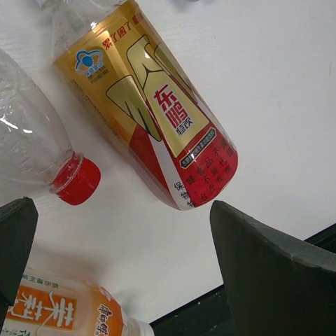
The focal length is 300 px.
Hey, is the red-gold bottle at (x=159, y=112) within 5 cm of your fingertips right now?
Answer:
nope
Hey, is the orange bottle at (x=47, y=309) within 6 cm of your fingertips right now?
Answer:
nope
